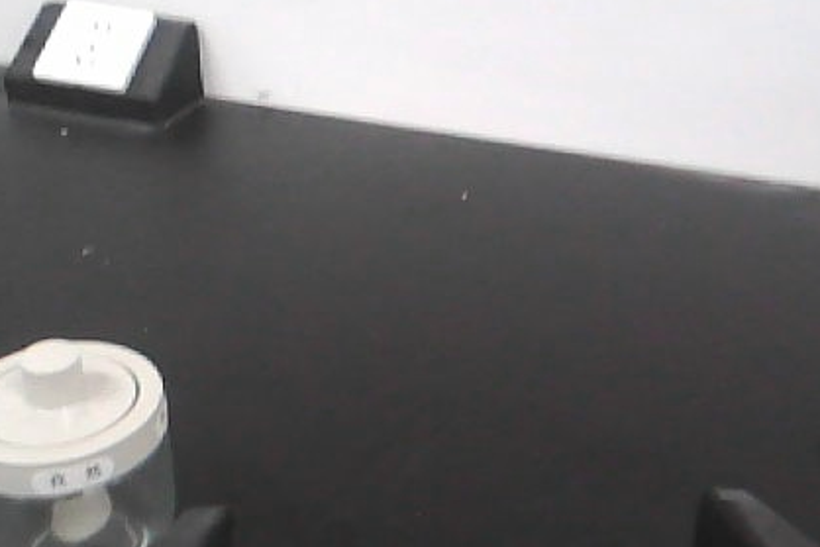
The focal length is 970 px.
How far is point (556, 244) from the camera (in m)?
0.719
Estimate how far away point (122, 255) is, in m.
0.660
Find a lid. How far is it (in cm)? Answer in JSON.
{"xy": [61, 416], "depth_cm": 38.6}
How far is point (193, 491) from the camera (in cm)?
47.5
